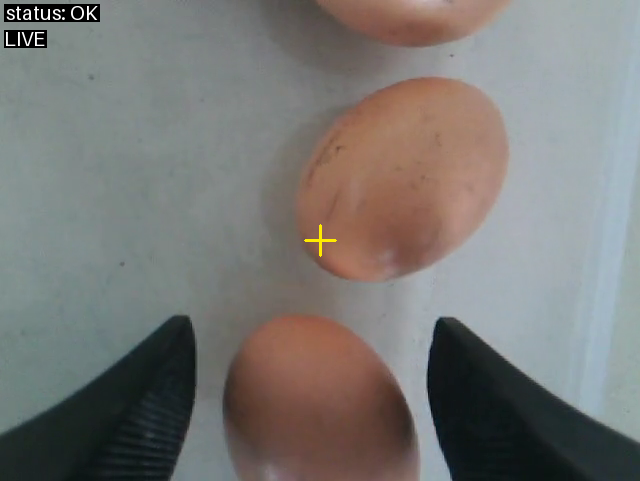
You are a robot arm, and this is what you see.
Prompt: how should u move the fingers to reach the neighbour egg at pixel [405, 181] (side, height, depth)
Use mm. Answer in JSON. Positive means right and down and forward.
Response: {"right_mm": 19, "down_mm": -43, "forward_mm": 0}

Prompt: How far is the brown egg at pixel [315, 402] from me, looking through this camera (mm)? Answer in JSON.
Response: {"estimate_mm": 101}

